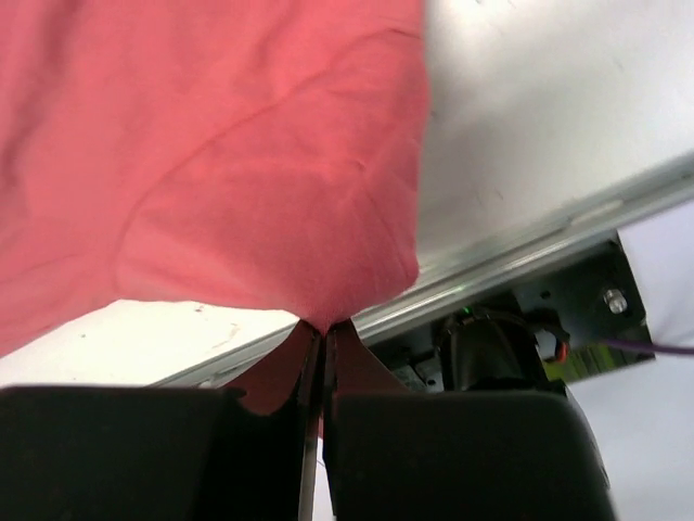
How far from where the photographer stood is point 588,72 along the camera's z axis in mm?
203

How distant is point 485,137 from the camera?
22.4 cm

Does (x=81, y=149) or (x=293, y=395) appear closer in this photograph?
(x=293, y=395)

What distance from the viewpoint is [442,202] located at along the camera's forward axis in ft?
0.810

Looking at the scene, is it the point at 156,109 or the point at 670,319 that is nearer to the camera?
the point at 156,109

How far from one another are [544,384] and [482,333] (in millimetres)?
56

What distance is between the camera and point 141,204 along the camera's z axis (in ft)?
0.852

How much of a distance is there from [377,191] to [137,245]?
0.166 m

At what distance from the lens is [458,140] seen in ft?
0.742

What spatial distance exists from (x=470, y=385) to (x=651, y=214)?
0.466ft

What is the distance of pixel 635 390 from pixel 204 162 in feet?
1.121

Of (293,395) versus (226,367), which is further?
(226,367)

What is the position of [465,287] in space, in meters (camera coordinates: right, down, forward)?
(0.077, 0.013, 0.278)

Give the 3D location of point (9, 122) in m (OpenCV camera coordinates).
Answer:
(-0.189, -0.081, 0.235)

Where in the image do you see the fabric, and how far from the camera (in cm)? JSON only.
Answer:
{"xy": [217, 163], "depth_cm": 24.0}

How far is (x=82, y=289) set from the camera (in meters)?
0.302

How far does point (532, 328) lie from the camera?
28.3 cm

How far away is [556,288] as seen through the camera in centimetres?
27.1
